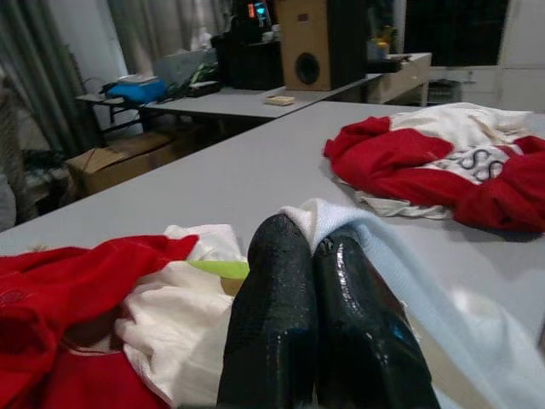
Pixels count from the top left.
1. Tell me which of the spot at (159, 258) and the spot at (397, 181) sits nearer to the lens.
the spot at (159, 258)
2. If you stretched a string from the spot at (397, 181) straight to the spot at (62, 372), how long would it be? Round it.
approximately 43cm
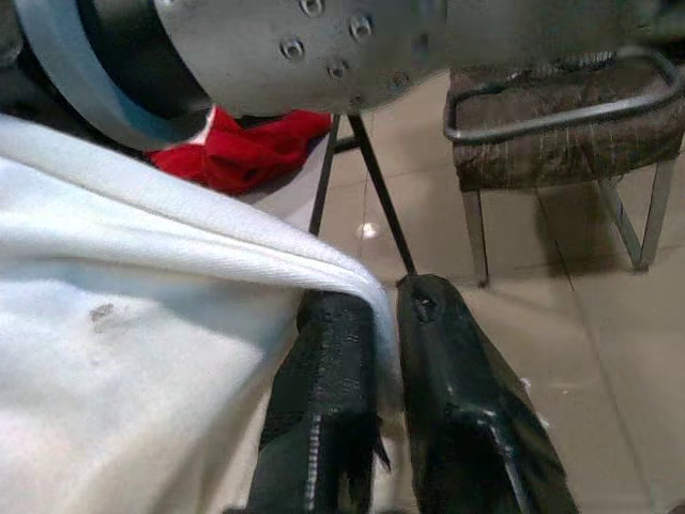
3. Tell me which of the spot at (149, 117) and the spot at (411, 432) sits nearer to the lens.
the spot at (411, 432)
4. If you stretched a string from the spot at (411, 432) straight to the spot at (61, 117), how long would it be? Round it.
approximately 11cm
